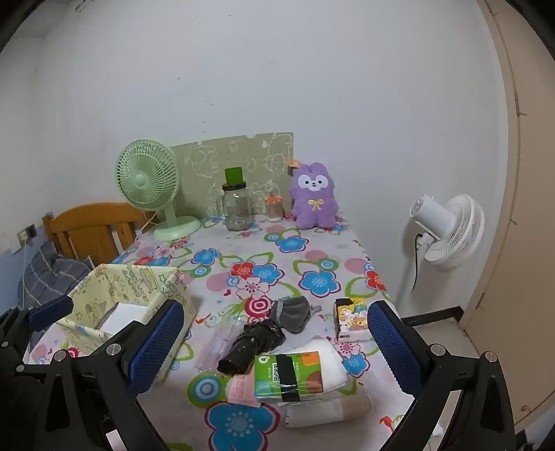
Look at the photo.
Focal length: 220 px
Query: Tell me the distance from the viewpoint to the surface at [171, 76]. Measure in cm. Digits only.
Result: 60.2
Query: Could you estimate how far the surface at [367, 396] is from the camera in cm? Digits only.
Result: 17.7
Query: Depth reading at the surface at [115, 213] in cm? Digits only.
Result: 77.3
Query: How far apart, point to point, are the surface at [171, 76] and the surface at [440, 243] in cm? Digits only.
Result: 110.3
